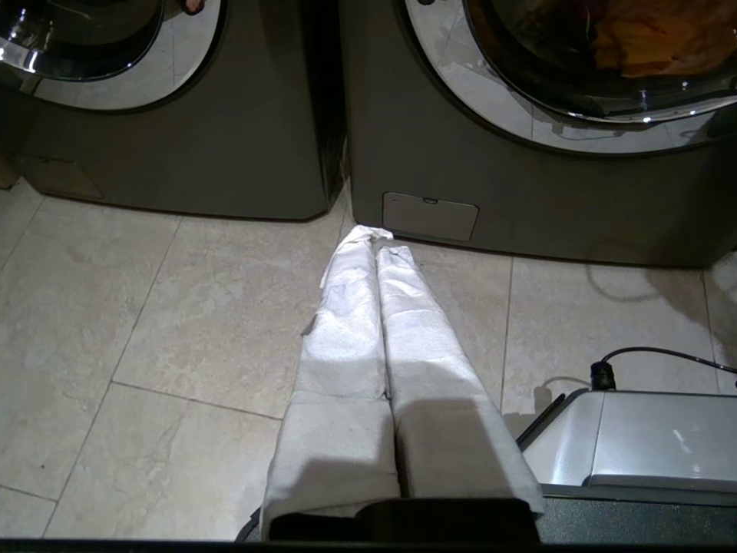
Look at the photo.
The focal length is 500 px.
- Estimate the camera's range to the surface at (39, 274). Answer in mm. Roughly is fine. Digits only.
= 1170
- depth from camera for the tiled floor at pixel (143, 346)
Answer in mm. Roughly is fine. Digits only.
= 1047
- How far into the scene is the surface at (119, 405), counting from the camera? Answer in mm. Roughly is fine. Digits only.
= 985
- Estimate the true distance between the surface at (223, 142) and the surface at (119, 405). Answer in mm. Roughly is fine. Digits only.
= 569
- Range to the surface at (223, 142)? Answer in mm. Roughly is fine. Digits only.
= 925
